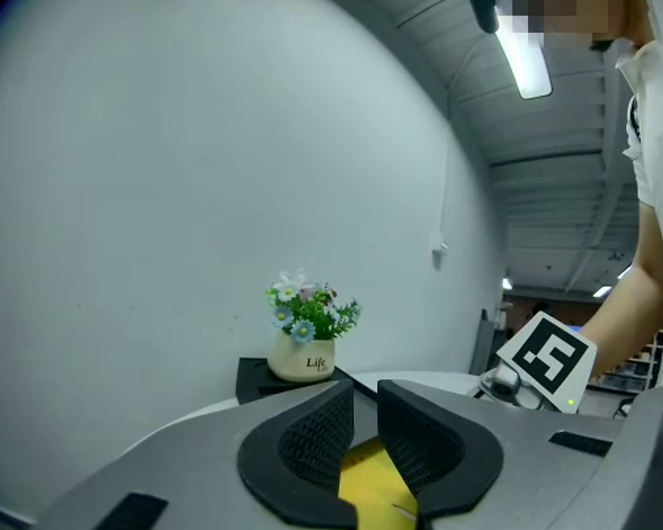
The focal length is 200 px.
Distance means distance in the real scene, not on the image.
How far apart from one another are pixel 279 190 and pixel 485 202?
1728 millimetres

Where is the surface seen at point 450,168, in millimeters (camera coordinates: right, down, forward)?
(660, -580, 968)

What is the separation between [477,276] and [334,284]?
1307 mm

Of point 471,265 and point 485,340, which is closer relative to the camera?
point 471,265

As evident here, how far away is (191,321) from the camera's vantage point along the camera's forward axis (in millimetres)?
351

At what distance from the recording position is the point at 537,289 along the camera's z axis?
303.2 centimetres

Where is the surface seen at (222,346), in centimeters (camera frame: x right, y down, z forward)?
(-23.5, 16.5, 37.9)

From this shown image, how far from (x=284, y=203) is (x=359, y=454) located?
1.682 feet

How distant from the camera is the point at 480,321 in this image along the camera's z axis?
1362 millimetres

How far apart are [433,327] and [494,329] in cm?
102.0

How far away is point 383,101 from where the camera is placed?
65.7 centimetres

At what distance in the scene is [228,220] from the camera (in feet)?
1.313

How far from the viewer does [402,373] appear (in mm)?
651

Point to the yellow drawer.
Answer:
[374, 507]

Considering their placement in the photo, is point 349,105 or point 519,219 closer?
point 349,105

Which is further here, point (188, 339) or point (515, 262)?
point (515, 262)

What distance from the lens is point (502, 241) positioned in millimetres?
1778

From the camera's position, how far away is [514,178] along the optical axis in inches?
53.65
